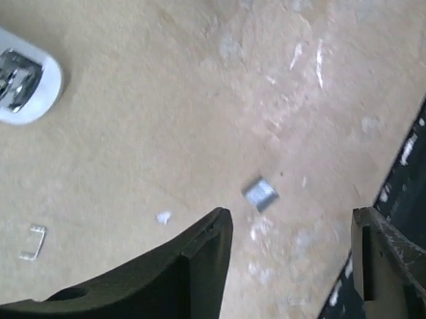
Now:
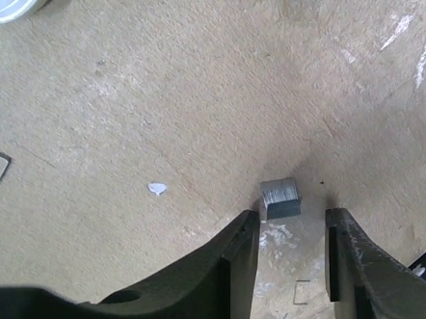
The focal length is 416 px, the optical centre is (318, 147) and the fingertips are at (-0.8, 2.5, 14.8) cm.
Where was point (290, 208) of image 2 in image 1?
[269, 202]
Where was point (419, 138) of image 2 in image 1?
[336, 121]
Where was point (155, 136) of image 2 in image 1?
[153, 176]
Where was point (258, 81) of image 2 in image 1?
[216, 114]
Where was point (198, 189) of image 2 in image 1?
[194, 208]
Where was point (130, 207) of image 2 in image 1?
[146, 239]
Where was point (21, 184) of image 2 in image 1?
[57, 248]
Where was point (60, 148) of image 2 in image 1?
[83, 208]
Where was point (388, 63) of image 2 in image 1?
[297, 77]
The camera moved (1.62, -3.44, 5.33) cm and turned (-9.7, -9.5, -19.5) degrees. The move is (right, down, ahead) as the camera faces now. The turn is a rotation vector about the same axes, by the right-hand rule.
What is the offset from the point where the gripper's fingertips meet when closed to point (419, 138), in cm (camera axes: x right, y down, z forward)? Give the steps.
Same point in image 1: (336, 121)
Lens distortion: small
Corrected for the turn = (336, 121) rotated by (9.7, 9.5, 19.5) degrees = (427, 69)
Shift in y = 69 - 138 = -69 px
Pixels from centre = 69 - 147 = -78 px
Depth = (focal length · move down - pixels from centre · move ahead) / shift = (416 · (-3.44) - (-78) · 5.33) / (-69) = (-1431.04 - (-415.74)) / (-69) = -1015.3 / (-69) = 14.7 cm
Right of the camera = (x - centre x) · depth / focal length = (419 - 318) · 14.7 / 416 = 3.6 cm
Down from the camera = (y - centre y) · depth / focal length = (138 - 147) · 14.7 / 416 = -0.3 cm
From the fingertips = (right, down, depth) - fingertips = (3.6, -0.3, 14.7) - (-0.8, 2.5, 14.8) = (4.4, -2.8, -0.1) cm
Between the fingers? no
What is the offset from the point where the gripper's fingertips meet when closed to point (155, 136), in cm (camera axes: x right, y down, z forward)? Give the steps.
Same point in image 1: (153, 176)
Lens distortion: small
Corrected for the turn = (153, 176) rotated by (9.7, 9.5, 19.5) degrees = (237, 63)
Shift in x = 237 - 155 = 82 px
Pixels from centre = 237 - 318 = -81 px
Depth = (focal length · move right - pixels from centre · move ahead) / shift = (416 · 1.62 - (-81) · 5.33) / 82 = (673.92 - (-431.73)) / 82 = 1105.65 / 82 = 13.5 cm
Right of the camera = (x - centre x) · depth / focal length = (155 - 318) · 13.5 / 416 = -5.3 cm
Down from the camera = (y - centre y) · depth / focal length = (136 - 147) · 13.5 / 416 = -0.4 cm
From the fingertips = (right, down, depth) - fingertips = (-5.3, -0.4, 13.5) - (-0.8, 2.5, 14.8) = (-4.5, -2.9, -1.3) cm
Between the fingers? no
